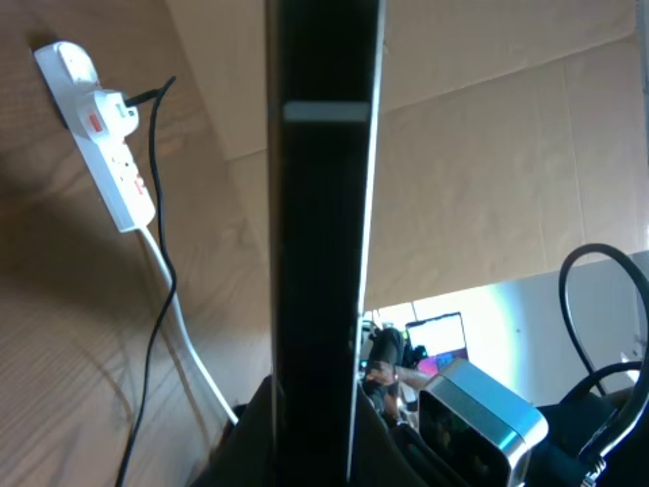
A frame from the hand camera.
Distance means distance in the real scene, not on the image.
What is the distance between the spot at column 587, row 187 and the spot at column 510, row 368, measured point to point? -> approx. 125.6 in
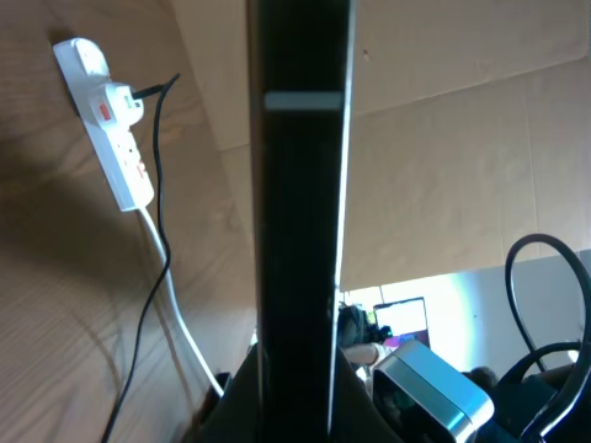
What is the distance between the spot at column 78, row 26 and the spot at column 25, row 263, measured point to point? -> approx. 12.7 in
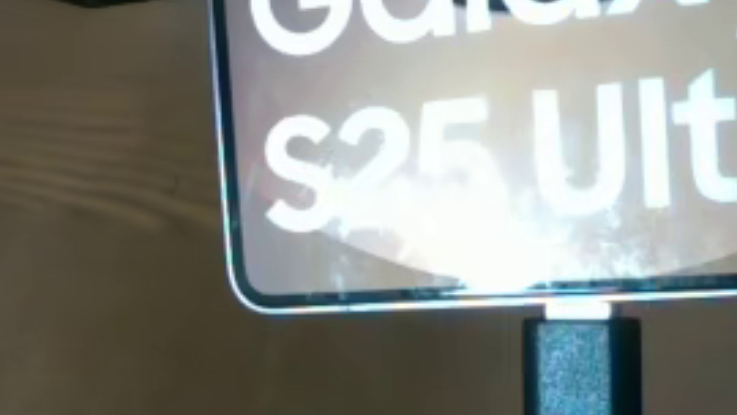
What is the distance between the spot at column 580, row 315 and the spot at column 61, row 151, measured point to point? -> approx. 20.5 in
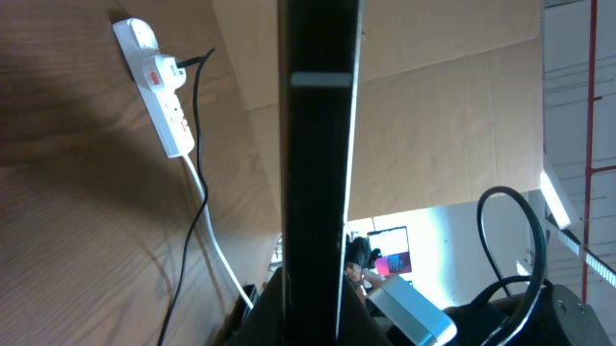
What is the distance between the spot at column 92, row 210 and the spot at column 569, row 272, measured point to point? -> approx. 167.8 in
